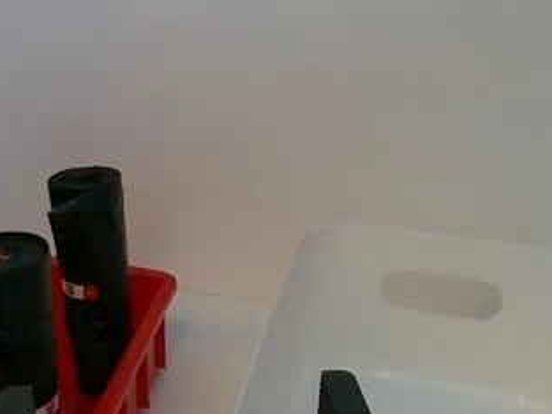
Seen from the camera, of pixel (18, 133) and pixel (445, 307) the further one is pixel (18, 133).
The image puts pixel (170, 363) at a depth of 21.0 in.
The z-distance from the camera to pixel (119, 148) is 22.9 in.
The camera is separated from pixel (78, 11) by 21.2 in.
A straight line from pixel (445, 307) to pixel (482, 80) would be 6.4 in long.
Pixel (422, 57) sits 20.3 in from the camera.
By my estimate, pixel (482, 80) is 20.4 in from the camera.
